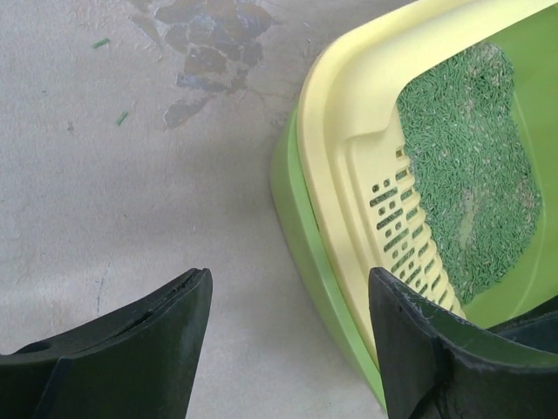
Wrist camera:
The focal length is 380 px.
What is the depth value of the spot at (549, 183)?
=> About 0.402m.
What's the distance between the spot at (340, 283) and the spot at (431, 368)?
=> Looks like 0.122m.
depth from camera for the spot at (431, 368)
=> Depth: 0.074m.
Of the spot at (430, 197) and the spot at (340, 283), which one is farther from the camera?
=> It's the spot at (430, 197).
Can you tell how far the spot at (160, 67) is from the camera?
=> The depth is 0.244m.
